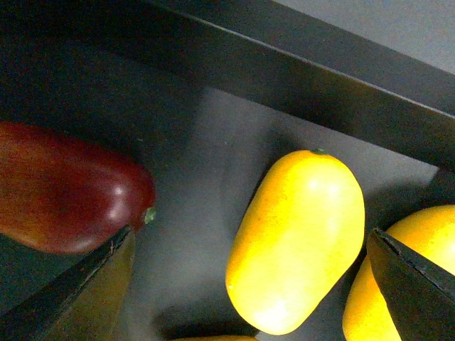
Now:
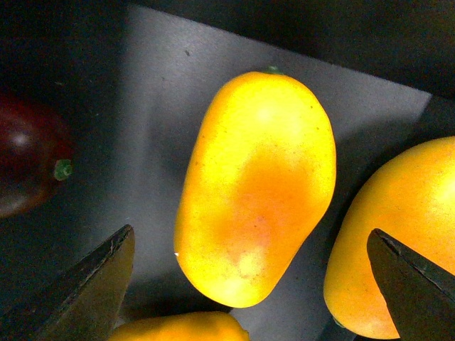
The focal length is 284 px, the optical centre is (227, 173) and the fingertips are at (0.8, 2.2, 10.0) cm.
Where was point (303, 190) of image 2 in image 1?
[338, 246]
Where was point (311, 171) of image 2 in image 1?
[346, 232]
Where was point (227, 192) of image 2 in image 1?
[279, 243]
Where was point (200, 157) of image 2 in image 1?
[261, 214]
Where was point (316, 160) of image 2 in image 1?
[350, 225]
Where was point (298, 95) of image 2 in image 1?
[341, 174]
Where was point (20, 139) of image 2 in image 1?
[118, 190]
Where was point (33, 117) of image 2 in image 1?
[128, 172]
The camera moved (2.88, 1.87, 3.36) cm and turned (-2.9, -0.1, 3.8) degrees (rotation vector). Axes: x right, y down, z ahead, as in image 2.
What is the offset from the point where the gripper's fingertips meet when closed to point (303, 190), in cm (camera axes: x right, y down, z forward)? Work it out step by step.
In image 1: (338, 246)
Lens distortion: small
With the camera's turn undone = (338, 246) rotated by (2.9, 0.1, -3.8) degrees = (341, 224)
Shift in x = 341 - 303 = 38 px
Pixels from centre = 341 - 227 = 114 px
Depth = (focal length * move right - pixels from centre * move ahead) / shift = (284 * 2.88 - 114 * 3.36) / 38 = (817.92 - 383.04) / 38 = 434.88 / 38 = 11.4 cm
Right of the camera = (x - centre x) * depth / focal length = (303 - 227) * 11.4 / 284 = 3.1 cm
Down from the camera = (y - centre y) * depth / focal length = (190 - 173) * 11.4 / 284 = 0.7 cm
Offset = (right, down, depth) - fingertips = (3.1, 0.7, 11.4) - (0.8, 2.2, 10.0) = (2.3, -1.5, 1.4) cm
Between the fingers? no
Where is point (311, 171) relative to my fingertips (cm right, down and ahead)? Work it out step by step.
In image 1: (346, 232)
Lens distortion: small
With the camera's turn undone = (346, 232) rotated by (2.9, 0.1, -3.8) degrees = (349, 209)
Shift in x = 349 - 311 = 38 px
Pixels from centre = 349 - 227 = 122 px
Depth = (focal length * move right - pixels from centre * move ahead) / shift = (284 * 2.88 - 122 * 3.36) / 38 = (817.92 - 409.92) / 38 = 408 / 38 = 10.7 cm
Right of the camera = (x - centre x) * depth / focal length = (311 - 227) * 10.7 / 284 = 3.2 cm
Down from the camera = (y - centre y) * depth / focal length = (171 - 173) * 10.7 / 284 = -0.1 cm
Offset = (right, down, depth) - fingertips = (3.2, -0.1, 10.7) - (0.8, 2.2, 10.0) = (2.4, -2.3, 0.7) cm
Between the fingers? no
